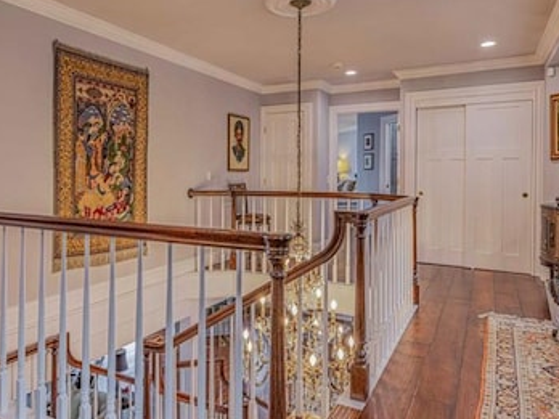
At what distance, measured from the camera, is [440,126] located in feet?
18.1

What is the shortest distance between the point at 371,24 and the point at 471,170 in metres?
2.43

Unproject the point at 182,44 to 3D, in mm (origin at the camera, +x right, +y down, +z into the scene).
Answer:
(-984, -1664, 4223)

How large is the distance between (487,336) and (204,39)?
11.2 feet

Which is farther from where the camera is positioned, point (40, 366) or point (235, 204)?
point (235, 204)

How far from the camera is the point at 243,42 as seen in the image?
422cm

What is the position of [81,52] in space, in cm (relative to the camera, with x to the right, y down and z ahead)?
(-164, -130, 340)

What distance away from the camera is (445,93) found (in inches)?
211

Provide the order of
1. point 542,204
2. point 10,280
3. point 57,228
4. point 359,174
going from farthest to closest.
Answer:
point 359,174 → point 542,204 → point 10,280 → point 57,228

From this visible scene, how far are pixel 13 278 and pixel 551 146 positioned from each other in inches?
204

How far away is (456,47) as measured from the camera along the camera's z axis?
4.52m

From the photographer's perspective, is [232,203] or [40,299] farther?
[232,203]

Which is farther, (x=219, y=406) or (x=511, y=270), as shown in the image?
(x=511, y=270)

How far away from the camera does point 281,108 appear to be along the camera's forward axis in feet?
20.7

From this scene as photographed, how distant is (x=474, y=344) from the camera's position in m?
3.11

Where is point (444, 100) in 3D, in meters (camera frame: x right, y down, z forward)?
(1.93, -1.32, 5.39)

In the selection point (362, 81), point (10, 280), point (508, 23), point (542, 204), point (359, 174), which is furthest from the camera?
point (359, 174)

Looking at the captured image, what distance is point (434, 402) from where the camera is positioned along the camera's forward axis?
236 centimetres

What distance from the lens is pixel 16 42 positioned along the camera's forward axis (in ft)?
9.54

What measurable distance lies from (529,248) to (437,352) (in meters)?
2.83

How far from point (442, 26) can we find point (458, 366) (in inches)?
109

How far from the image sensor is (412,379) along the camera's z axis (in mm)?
2591

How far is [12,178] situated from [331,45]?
316 cm
